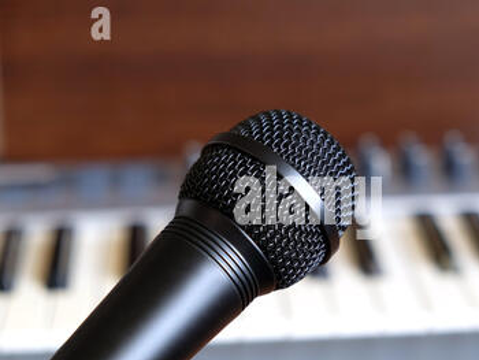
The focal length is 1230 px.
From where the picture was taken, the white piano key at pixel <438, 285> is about 817 mm away.
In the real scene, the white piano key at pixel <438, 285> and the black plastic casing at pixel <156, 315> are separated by 399 mm, point to point.
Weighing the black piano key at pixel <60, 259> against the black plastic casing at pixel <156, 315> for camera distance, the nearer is the black plastic casing.
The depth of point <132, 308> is 444 mm.
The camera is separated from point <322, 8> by 914 mm.
